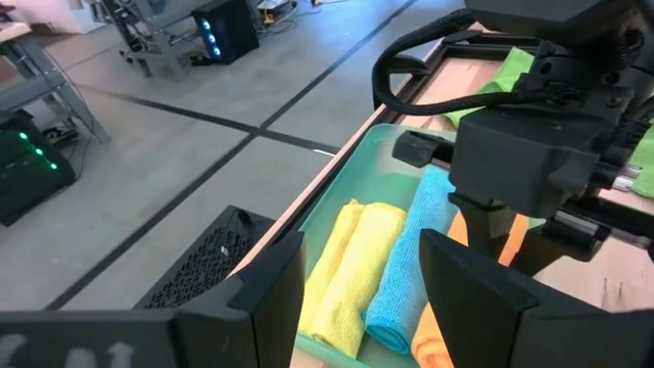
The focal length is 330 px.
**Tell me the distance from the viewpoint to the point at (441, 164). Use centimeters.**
22.5 centimeters

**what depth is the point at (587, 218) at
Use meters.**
0.174 meters

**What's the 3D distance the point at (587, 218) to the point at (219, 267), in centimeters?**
63.4 centimeters

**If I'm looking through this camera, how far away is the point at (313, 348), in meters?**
0.261 meters

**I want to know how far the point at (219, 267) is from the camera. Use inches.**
26.5 inches

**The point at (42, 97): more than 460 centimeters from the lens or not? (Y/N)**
N

